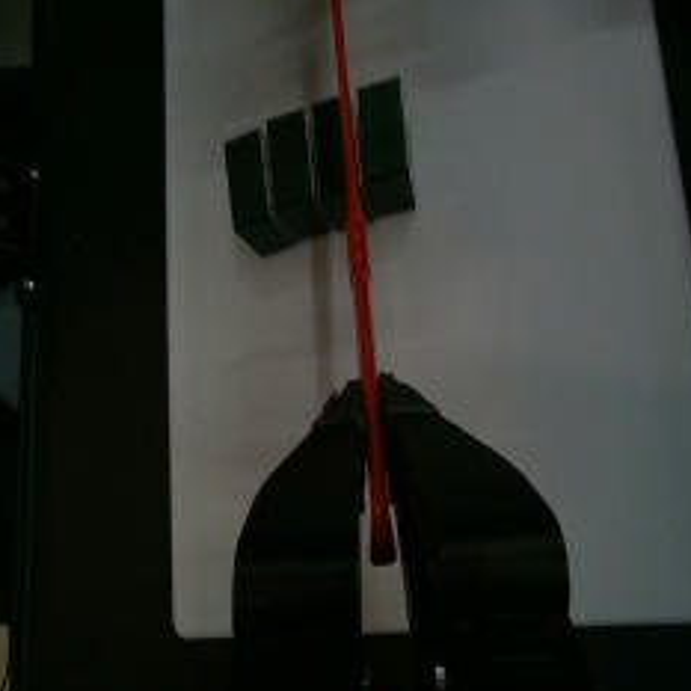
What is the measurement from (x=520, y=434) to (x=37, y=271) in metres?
0.303

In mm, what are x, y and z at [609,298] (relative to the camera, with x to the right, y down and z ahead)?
(124, -17, 214)

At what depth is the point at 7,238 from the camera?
28.6 centimetres

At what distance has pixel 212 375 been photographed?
261 mm

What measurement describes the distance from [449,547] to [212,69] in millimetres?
279

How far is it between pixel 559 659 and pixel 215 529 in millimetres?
213

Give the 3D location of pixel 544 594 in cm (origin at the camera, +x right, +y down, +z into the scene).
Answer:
(3.1, 2.9, 7.1)

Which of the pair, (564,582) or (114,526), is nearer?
(564,582)

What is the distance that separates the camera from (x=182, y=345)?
268 mm

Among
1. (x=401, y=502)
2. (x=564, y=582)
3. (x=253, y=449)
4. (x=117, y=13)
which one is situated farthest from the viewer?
(x=117, y=13)

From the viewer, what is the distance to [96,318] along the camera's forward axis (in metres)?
0.286

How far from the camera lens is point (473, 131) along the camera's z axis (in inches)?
9.45

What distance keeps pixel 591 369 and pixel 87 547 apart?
28.3 centimetres

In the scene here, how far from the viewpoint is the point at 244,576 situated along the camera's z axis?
0.071 meters

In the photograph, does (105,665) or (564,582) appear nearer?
(564,582)

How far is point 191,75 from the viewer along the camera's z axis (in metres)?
0.289

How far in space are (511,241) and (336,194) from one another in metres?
0.088

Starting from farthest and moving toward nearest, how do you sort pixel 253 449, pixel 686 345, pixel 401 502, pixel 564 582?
pixel 253 449
pixel 686 345
pixel 401 502
pixel 564 582

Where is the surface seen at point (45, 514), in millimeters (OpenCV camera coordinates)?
(-181, 77, 280)

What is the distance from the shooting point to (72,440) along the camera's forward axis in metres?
0.281

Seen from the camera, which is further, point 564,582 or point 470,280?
point 470,280

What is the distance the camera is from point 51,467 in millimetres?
282

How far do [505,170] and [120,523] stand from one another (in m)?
0.257
